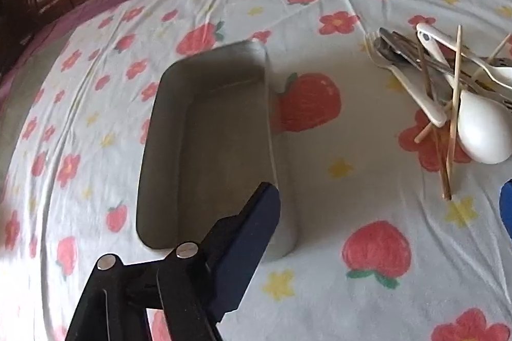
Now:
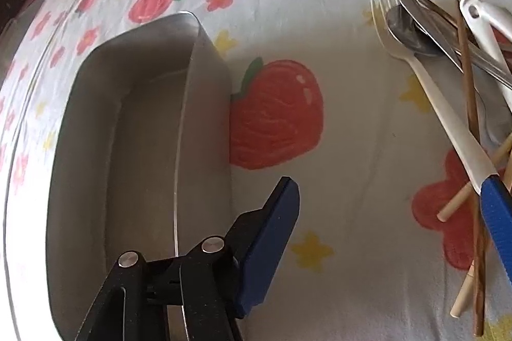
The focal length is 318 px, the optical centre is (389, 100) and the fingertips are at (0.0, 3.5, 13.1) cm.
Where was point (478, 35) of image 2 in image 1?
[429, 50]
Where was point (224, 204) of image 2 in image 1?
[284, 152]
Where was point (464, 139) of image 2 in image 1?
[427, 103]
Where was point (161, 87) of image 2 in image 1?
[222, 94]
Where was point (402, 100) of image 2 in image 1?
[387, 88]
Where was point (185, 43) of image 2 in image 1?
[249, 61]
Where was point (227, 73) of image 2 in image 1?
[275, 81]
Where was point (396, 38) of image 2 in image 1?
[381, 55]
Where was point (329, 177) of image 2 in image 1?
[347, 130]
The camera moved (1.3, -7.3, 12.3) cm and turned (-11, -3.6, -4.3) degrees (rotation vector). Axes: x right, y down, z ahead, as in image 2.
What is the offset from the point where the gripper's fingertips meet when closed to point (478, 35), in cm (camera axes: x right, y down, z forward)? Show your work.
In image 1: (429, 50)
Lens distortion: small
With the camera's turn undone = (429, 50) rotated by (11, 3.6, 4.3) degrees = (458, -12)
Disparity in y = -12 - 35 = -47 px
Pixels from centre = -12 - 100 = -112 px
Depth = (focal length × move down - pixels from centre × move ahead) / disparity = (318 × (-7.3) - (-112) × 12.3) / (-47) = (-2321.4 - (-1377.6)) / (-47) = -943.8 / (-47) = 20.1 cm
Right of the camera ≈ 5.8 cm
Down from the camera ≈ -4.3 cm
From the fingertips = (right, down, depth) - fingertips = (5.8, -4.3, 20.1) - (0.0, 3.5, 13.1) = (5.8, -7.8, 7.0) cm
Between the fingers? no
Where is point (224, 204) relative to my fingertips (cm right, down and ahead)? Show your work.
In image 1: (284, 152)
Lens distortion: too large to triangulate
Depth ≈ 14.9 cm
Right of the camera ≈ -9.0 cm
Down from the camera ≈ 5.7 cm
From the fingertips = (right, down, depth) - fingertips = (-9.0, 5.7, 14.9) - (0.0, 3.5, 13.1) = (-9.0, 2.2, 1.8) cm
Between the fingers? no
